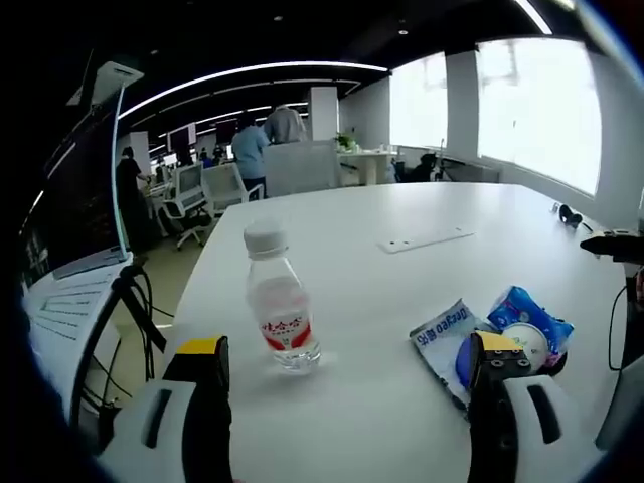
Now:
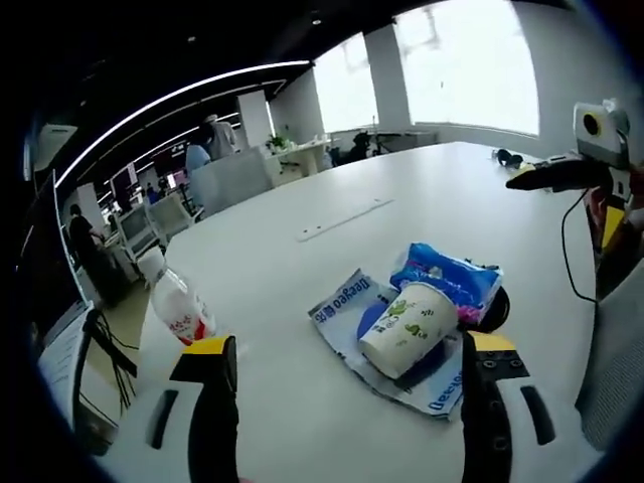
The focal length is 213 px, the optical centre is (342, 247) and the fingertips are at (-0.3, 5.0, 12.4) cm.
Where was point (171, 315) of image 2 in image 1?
[273, 311]
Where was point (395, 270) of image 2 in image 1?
[493, 307]
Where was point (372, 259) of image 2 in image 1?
[463, 289]
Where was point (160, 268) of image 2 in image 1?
[276, 249]
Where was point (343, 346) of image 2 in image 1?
[445, 372]
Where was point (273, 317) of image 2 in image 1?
[364, 327]
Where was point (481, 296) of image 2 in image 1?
[557, 344]
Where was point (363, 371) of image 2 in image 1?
[465, 400]
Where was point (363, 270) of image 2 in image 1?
[463, 300]
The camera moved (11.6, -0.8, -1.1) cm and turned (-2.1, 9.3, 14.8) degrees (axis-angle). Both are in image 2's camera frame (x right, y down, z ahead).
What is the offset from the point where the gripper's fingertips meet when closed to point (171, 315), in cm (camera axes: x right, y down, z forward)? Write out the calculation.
Match in image 1: (273, 311)
Lens distortion: too large to triangulate
Depth ≈ 16.0 cm
Right of the camera ≈ -17.8 cm
Down from the camera ≈ 7.0 cm
Offset = (right, down, depth) - fingertips = (-17.8, 7.0, 16.0) - (-0.3, 5.0, 12.4) = (-17.5, 2.0, 3.6) cm
Would the fingertips close on that exact spot? no
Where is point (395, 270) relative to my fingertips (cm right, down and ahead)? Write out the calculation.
Match in image 1: (493, 307)
Lens distortion: too large to triangulate
Depth ≈ 28.3 cm
Right of the camera ≈ 7.3 cm
Down from the camera ≈ 3.0 cm
Offset = (right, down, depth) - fingertips = (7.3, 3.0, 28.3) - (-0.3, 5.0, 12.4) = (7.6, -2.0, 15.9) cm
Would the fingertips close on that exact spot? no
